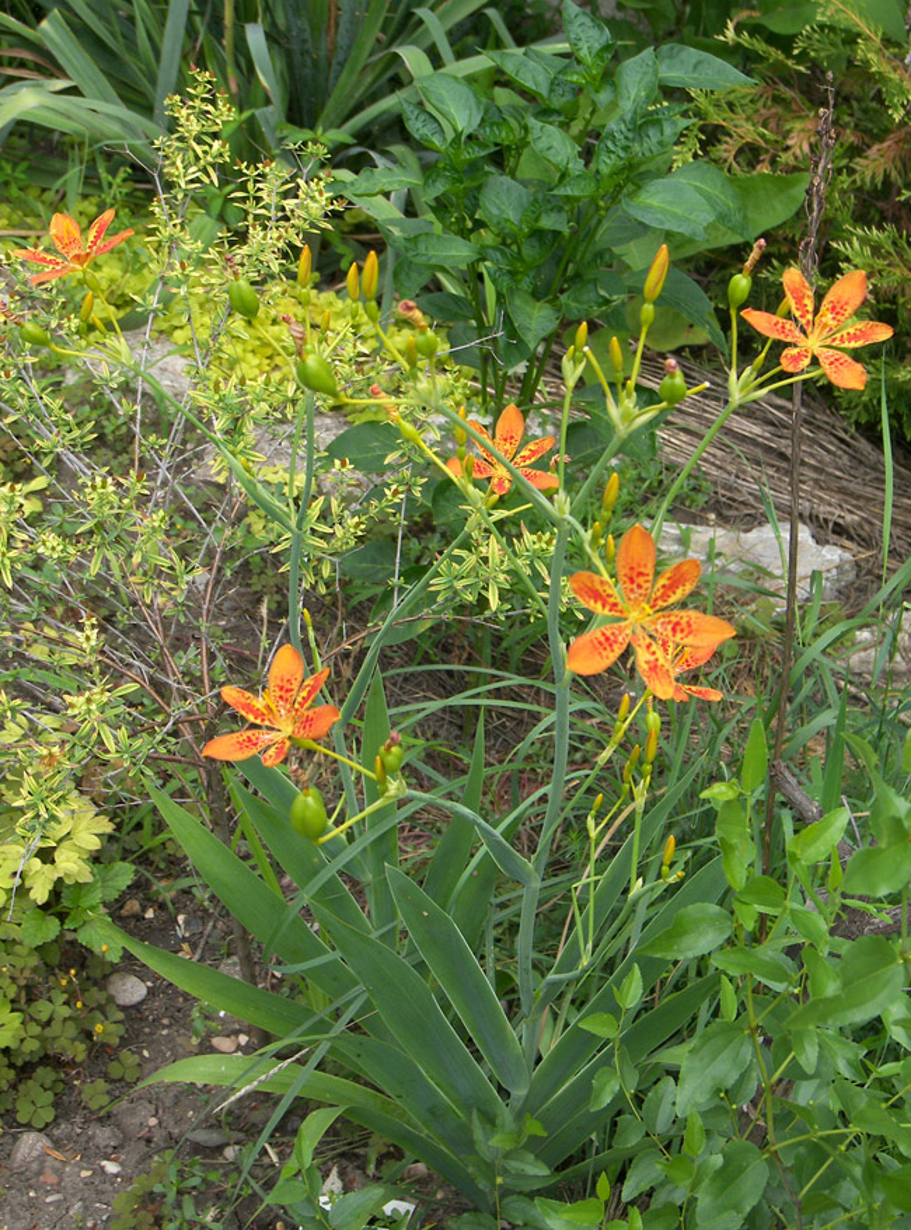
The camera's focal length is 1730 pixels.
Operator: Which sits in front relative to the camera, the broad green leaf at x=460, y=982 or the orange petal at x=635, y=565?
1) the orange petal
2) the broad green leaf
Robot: 1)
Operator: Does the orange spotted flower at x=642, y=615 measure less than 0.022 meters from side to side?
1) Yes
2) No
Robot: 2)
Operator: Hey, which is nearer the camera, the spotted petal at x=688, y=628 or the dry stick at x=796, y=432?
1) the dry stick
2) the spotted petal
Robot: 2)
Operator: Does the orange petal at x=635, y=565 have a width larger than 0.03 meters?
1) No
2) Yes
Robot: 1)
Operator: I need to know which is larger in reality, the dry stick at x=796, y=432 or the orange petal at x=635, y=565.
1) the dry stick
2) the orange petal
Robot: 1)
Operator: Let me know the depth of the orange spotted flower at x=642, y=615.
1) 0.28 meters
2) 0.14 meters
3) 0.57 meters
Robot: 3)
